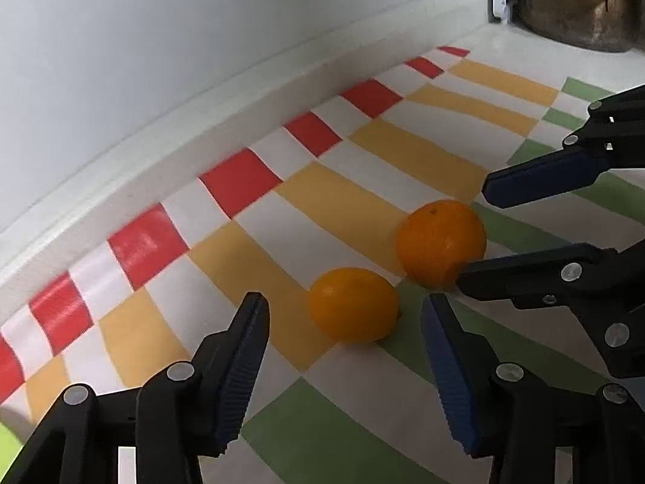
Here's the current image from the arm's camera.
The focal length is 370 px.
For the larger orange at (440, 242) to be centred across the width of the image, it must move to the left.
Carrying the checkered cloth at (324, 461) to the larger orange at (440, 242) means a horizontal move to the right in the frame.
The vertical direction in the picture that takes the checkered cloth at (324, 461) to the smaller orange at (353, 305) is up.
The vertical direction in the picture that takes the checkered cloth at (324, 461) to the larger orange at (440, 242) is up.
